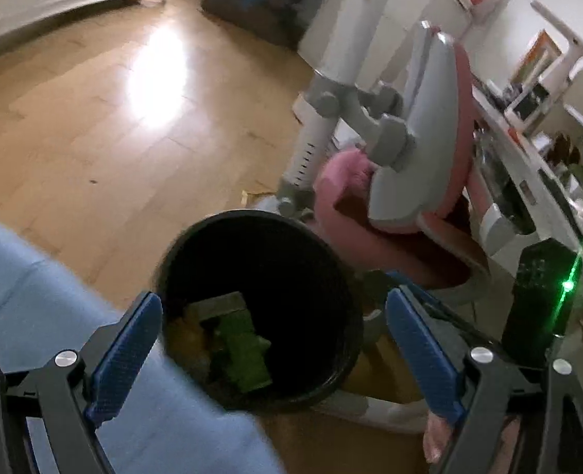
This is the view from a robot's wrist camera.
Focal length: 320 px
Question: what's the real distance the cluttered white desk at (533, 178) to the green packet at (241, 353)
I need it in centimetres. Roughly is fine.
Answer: I get 54 centimetres.

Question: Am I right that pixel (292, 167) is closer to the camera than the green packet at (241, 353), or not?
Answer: no

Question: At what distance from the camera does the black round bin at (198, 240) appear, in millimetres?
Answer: Maybe 408 millimetres.

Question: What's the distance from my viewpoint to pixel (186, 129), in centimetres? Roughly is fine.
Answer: Close to 114 centimetres.

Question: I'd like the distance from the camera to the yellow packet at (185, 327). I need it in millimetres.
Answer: Roughly 519 millimetres.

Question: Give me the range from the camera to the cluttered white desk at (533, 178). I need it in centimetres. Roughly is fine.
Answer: About 32 centimetres.

